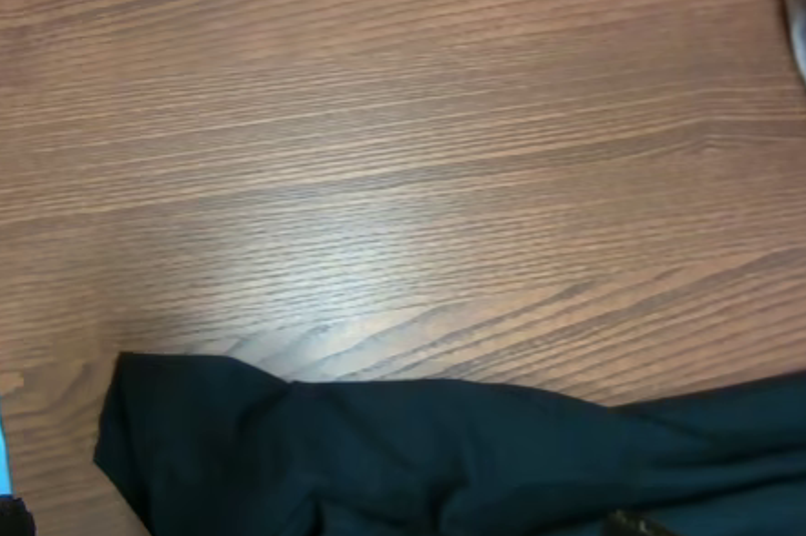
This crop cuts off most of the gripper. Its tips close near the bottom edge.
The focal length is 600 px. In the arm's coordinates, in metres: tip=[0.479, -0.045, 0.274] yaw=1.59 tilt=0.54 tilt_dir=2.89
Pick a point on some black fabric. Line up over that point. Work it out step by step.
Black fabric: pixel (374, 513)
Going straight down, the gripper lands at: (245, 403)
Offset right in the picture ≈ 0.081 m
Offset up in the picture ≈ -0.068 m
Picture right, in the arm's axes = (cos(yaw), sin(yaw)) = (cos(1.59), sin(1.59)) = (-0.019, 1.000)
Picture up, in the arm's axes = (-sin(yaw), cos(yaw)) = (-1.000, -0.019)
Move = offset right × picture right + offset up × picture up = 0.081 × (-0.019, 1.000) + (-0.068) × (-1.000, -0.019) = (0.066, 0.082) m
Target = tip + move = (0.479, -0.045) + (0.066, 0.082) = (0.545, 0.037) m
Length of the move = √(0.066² + 0.082²) = 0.105 m
Lined up already (within 0.02 m)? 0.105 ≥ 0.02, so no
